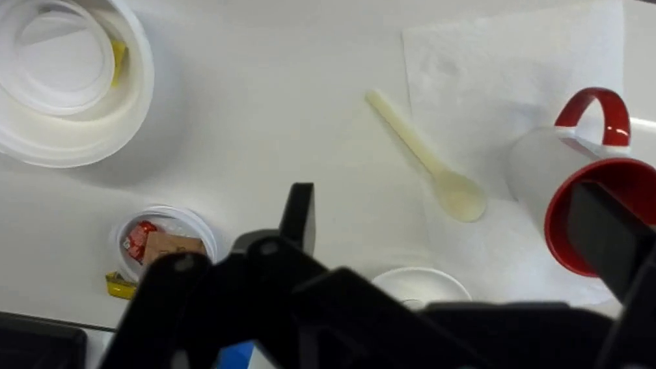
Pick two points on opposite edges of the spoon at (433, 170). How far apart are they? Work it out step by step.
True size ≈ 12.8 cm
Opposite edges: (382, 119), (480, 217)
Apparent size = √((480 − 382)² + (217 − 119)²) = 139 px
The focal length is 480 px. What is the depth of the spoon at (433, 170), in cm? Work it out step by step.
Depth = focal length × true size ÷ apparent size = 480 × 12.8 ÷ 139 = 44.2 cm
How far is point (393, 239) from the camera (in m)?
0.443
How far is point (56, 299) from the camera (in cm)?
46.2
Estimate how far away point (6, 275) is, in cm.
45.3
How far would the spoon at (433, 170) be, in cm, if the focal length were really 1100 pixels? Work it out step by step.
Depth = focal length × true size ÷ apparent size = 1100 × 12.8 ÷ 139 = 101.3 cm
